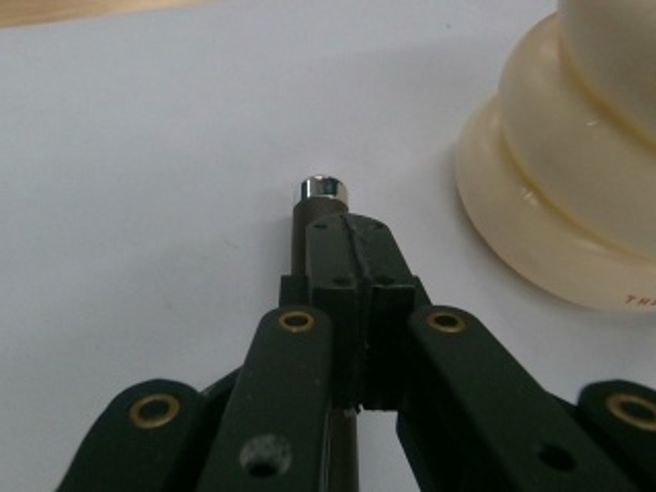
Of pixel (x=238, y=304) and pixel (x=320, y=285), the camera is farther from pixel (x=238, y=304).
As far as I can tell, pixel (x=406, y=238) is 17.1 centimetres from the camera.
From where the picture was taken, the cream ribbed pot seen at (x=603, y=185) is about 12.7 centimetres away.
The estimated distance from the cream ribbed pot seen at (x=603, y=185) to pixel (x=320, y=285) is 9.4 centimetres.
The image puts pixel (x=35, y=279) at a depth of 13.2 centimetres.
Pixel (x=17, y=413) has a depth from the camera of 11.3 centimetres.
